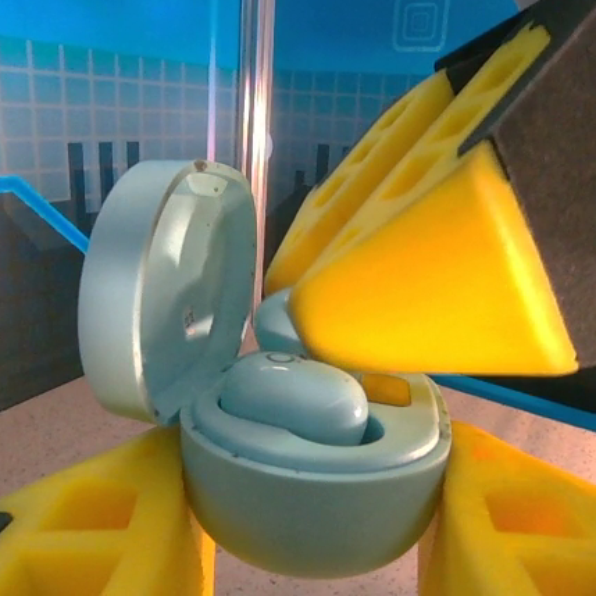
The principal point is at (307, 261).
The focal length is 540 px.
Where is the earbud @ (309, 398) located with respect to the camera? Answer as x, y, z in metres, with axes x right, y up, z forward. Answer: [0.000, -0.018, 0.071]
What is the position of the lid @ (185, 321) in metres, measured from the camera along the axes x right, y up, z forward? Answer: [-0.021, -0.010, 0.092]
